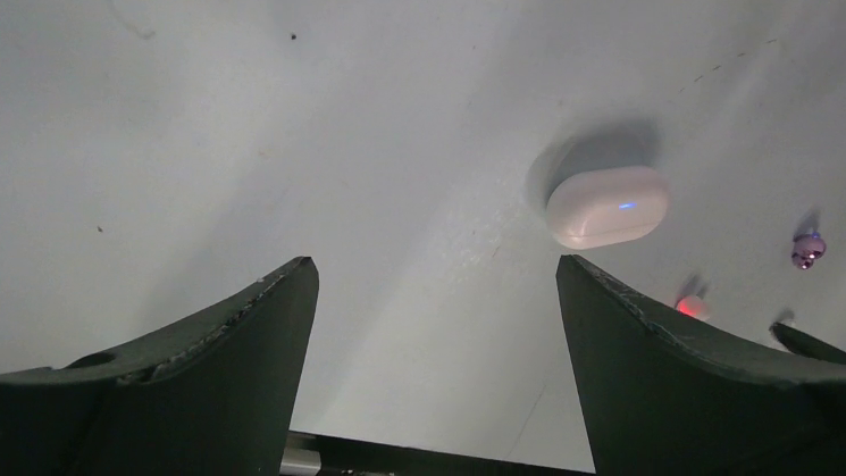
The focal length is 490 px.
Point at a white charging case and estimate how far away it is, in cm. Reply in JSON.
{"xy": [609, 202], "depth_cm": 22.7}
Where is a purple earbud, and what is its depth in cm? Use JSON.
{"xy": [810, 243], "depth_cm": 34.1}
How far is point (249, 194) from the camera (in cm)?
18.7
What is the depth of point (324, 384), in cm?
25.1
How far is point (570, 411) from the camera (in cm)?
35.2
